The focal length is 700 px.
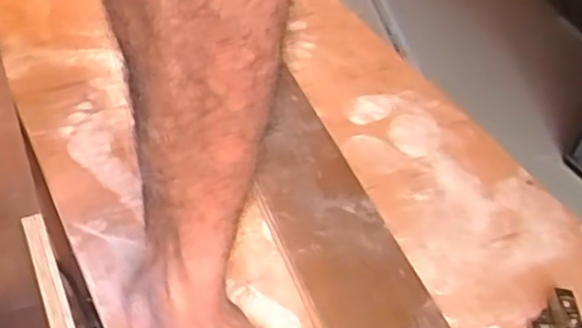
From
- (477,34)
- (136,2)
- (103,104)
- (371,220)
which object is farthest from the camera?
(477,34)

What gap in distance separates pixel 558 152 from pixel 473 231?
350 millimetres

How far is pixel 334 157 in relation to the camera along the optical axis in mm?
725

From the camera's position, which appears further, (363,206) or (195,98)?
(363,206)

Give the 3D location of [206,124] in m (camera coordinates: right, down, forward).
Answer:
(-0.046, -0.021, 0.377)

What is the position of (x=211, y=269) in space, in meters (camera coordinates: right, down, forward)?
(-0.054, 0.072, 0.467)

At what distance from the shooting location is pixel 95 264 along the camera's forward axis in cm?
61.1

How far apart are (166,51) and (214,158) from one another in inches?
2.87

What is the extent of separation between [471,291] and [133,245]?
30.5 centimetres

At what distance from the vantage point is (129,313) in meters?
0.55

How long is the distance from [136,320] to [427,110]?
44.0 centimetres

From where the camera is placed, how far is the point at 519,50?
3.878ft

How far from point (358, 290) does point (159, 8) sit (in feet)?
1.12

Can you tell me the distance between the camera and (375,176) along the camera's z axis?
726mm

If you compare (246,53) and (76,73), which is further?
(76,73)

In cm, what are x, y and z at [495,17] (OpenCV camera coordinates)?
(35.8, -25.5, 130.0)

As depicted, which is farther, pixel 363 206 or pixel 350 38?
pixel 350 38

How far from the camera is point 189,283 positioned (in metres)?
0.47

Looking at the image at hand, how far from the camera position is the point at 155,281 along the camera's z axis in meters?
0.48

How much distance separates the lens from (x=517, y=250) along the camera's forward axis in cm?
66.9

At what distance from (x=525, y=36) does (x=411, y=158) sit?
1.802 feet

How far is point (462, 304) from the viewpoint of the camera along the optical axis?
60.3cm

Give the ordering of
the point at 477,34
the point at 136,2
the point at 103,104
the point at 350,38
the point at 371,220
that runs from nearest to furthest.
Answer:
the point at 136,2, the point at 371,220, the point at 103,104, the point at 350,38, the point at 477,34
